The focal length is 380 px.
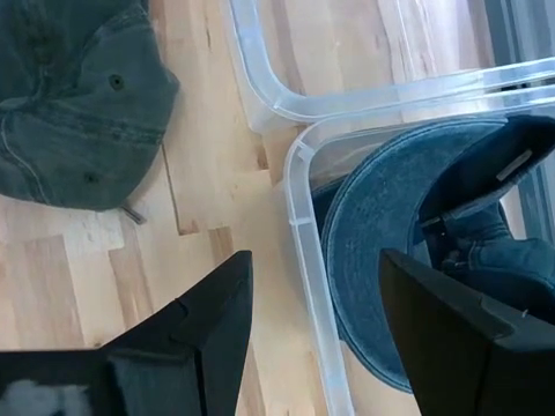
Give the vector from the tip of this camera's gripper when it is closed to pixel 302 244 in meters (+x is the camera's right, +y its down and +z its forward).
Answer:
(0.000, 0.000, 0.086)

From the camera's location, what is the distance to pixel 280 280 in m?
0.34

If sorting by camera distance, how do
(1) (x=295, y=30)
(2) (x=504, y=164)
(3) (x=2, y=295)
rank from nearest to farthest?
(2) (x=504, y=164) → (3) (x=2, y=295) → (1) (x=295, y=30)

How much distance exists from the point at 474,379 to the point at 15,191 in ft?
0.96

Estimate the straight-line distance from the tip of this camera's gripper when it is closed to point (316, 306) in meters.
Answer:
0.09

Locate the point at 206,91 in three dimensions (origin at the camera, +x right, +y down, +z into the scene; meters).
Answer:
(-0.062, -0.102, 0.329)

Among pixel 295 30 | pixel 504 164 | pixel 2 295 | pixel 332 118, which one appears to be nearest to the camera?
pixel 332 118

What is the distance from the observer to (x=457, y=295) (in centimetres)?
7.5

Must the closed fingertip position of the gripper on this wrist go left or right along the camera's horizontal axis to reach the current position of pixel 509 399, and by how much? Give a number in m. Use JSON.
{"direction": "right", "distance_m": 0.022}

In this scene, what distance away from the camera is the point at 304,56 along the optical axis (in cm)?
35.0

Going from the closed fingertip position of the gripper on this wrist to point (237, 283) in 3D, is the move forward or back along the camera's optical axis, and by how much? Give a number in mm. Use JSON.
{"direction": "back", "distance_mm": 29}

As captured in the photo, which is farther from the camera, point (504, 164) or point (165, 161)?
point (165, 161)

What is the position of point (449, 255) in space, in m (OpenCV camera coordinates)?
(0.126, 0.035, 0.270)

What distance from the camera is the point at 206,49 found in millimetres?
330

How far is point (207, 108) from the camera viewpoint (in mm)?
328

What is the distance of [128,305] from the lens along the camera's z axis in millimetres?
308

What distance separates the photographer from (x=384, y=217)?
20.5 cm

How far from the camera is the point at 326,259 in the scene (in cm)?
19.5

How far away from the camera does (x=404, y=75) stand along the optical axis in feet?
1.22

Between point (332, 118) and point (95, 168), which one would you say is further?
point (95, 168)

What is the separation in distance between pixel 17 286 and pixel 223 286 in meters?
0.29

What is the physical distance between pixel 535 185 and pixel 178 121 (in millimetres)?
370

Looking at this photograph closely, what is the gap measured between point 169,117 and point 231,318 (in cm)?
24.9

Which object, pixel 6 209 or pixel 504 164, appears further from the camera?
pixel 6 209

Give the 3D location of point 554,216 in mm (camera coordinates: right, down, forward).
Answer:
(297, 9, 389)

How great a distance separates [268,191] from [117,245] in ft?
0.44

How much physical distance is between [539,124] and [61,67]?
0.32 m
